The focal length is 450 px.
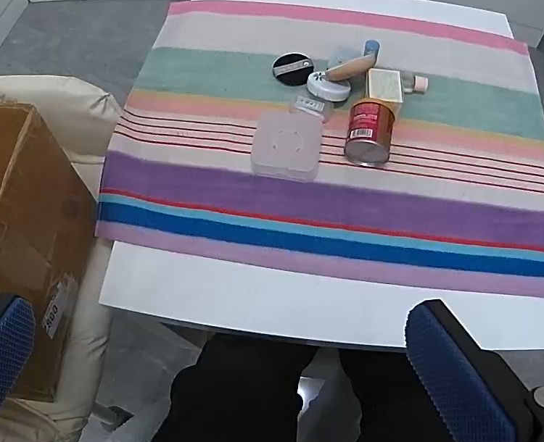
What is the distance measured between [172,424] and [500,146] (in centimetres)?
51.6

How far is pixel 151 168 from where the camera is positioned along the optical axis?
53.9cm

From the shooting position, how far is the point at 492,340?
1.482ft

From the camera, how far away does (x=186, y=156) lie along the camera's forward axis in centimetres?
54.6

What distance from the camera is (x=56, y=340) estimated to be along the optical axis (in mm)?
457

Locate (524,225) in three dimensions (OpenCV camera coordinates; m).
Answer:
(0.319, 0.014, 0.500)

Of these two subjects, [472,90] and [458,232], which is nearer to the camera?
[458,232]

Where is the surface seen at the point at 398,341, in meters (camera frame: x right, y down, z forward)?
(0.137, 0.131, 0.458)

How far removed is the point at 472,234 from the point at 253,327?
27.6cm

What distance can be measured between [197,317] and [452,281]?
28.6cm

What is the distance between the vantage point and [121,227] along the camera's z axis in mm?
509

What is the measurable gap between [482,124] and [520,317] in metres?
0.260

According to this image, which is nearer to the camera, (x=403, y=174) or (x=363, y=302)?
(x=363, y=302)

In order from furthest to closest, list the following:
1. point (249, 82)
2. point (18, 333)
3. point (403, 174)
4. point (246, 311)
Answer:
point (249, 82)
point (403, 174)
point (246, 311)
point (18, 333)

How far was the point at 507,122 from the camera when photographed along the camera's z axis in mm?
558

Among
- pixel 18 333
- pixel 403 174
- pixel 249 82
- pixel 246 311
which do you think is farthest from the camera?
pixel 249 82

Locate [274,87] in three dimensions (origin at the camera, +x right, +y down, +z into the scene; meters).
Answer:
(0.005, -0.179, 0.585)

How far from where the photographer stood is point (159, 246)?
0.500 m

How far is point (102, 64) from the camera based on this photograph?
1202 millimetres

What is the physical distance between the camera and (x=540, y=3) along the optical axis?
1.043 m

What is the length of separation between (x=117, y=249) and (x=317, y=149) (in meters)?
0.265

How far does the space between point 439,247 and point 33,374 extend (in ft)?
1.536

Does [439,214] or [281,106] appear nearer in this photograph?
[439,214]
